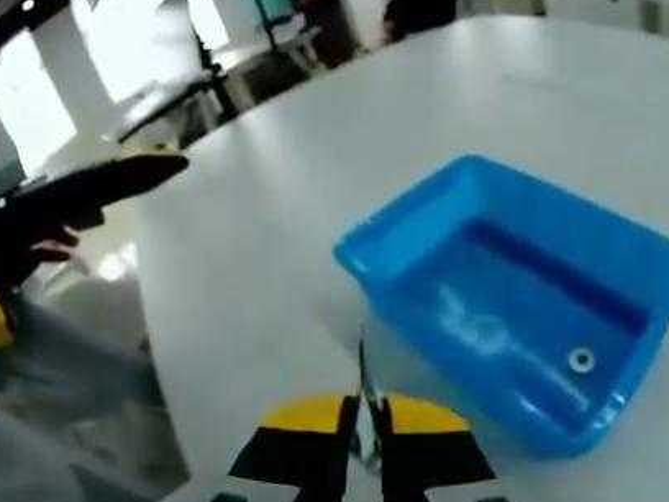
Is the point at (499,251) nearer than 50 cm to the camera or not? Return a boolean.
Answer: true
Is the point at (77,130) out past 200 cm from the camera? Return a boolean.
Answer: true
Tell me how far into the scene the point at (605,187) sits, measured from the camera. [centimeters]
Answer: 22.2 cm
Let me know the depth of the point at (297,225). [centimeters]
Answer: 32.4 cm
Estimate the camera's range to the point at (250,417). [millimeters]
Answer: 195 mm
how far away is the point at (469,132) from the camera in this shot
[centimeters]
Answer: 35.0 cm
